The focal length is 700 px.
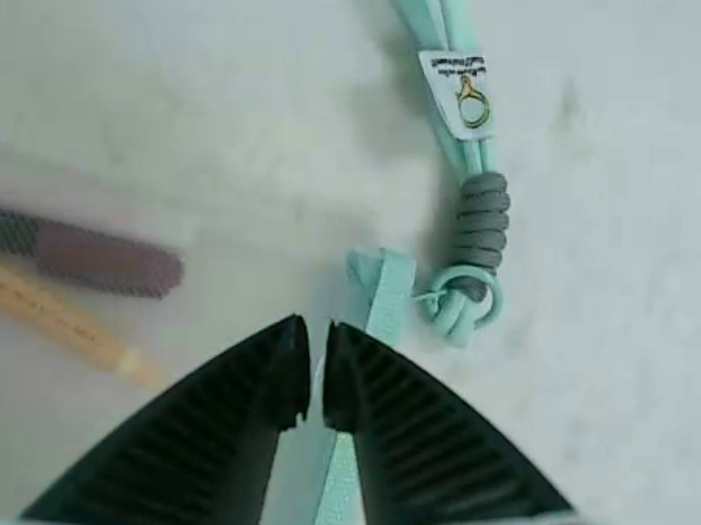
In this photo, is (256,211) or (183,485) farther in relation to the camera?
(256,211)

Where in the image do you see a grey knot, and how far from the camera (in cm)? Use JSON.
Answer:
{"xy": [483, 216], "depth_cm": 21.7}

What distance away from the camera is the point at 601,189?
234 millimetres

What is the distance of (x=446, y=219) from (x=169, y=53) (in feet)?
0.335

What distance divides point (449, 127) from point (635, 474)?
12.6 cm

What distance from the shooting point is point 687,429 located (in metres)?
0.233

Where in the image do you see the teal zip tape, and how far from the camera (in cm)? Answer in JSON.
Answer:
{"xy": [370, 277], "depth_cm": 21.3}

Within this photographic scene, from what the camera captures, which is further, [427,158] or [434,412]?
[427,158]

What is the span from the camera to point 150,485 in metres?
0.091

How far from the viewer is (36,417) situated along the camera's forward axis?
20.2cm

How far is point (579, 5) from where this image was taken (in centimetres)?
23.8

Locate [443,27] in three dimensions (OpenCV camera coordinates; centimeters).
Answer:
(3.1, -7.7, 22.6)

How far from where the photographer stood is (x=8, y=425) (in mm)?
200

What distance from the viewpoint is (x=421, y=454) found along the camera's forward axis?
98mm

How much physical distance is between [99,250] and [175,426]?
0.115m

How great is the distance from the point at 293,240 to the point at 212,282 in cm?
2.8

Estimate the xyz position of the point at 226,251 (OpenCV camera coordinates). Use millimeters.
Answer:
(-38, -3, 213)

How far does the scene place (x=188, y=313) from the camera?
0.690 feet
